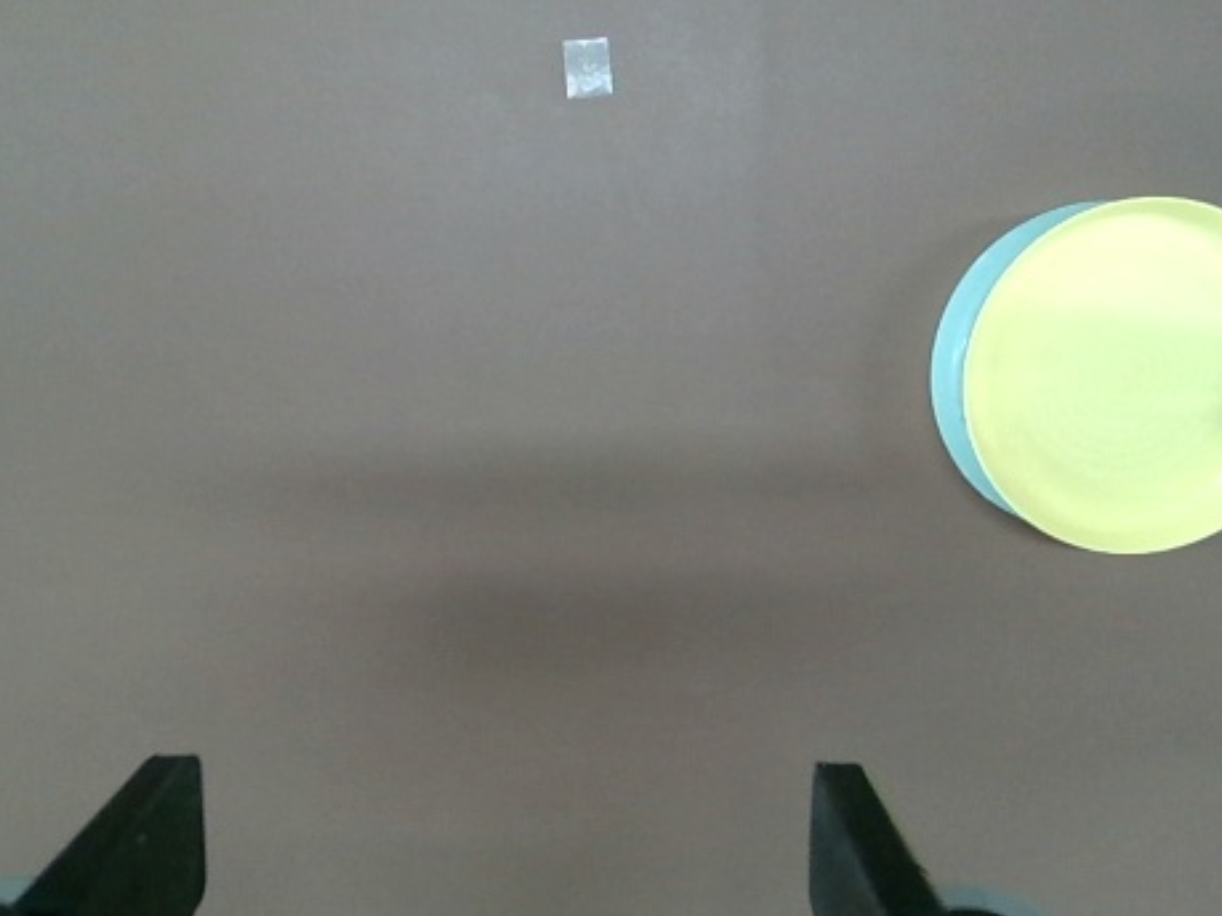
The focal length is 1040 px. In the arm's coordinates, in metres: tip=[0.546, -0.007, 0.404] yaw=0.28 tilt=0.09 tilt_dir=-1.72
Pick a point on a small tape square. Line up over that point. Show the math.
Small tape square: at (587, 65)
Going straight down, the gripper lands at: (585, 379)
Offset right in the picture ~ 0.004 m
Offset up in the picture ~ 0.166 m
Picture right, in the arm's axes = (cos(yaw), sin(yaw)) = (cos(0.28), sin(0.28)) = (0.961, 0.276)
Picture up, in the arm's axes = (-sin(yaw), cos(yaw)) = (-0.276, 0.961)
Move = offset right * picture right + offset up * picture up = 0.004 * (0.961, 0.276) + 0.166 * (-0.276, 0.961) = (-0.042, 0.161) m
New position = tip + move = (0.546, -0.007) + (-0.042, 0.161) = (0.504, 0.154) m
Length of the move = sqrt((-0.042)**2 + 0.161**2) = 0.166 m
Already lined up (within 0.02 m)? 0.166 >= 0.02, so no
